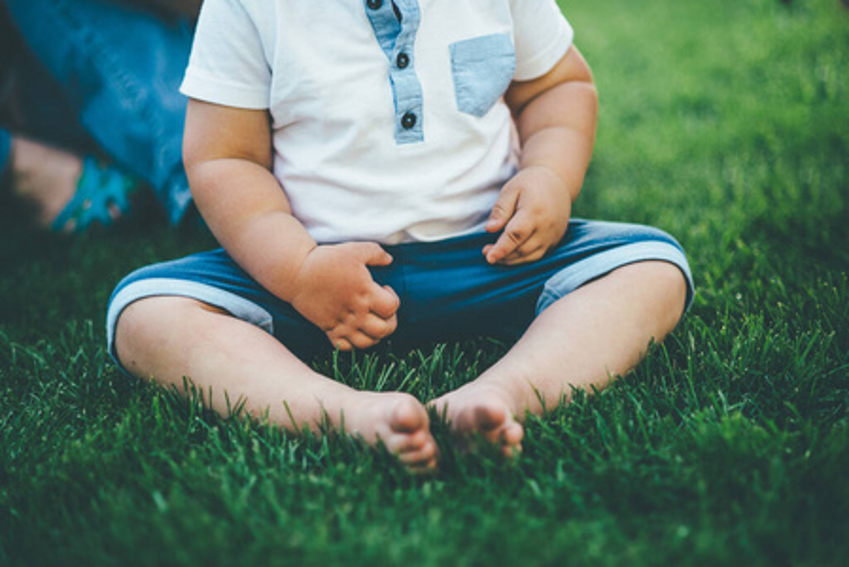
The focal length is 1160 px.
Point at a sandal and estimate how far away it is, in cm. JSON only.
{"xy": [97, 197], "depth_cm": 116.7}
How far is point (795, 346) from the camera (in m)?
0.764
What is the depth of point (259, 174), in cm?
81.0
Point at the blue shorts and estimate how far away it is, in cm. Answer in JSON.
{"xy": [420, 288], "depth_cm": 81.9}
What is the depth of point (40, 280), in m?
1.029
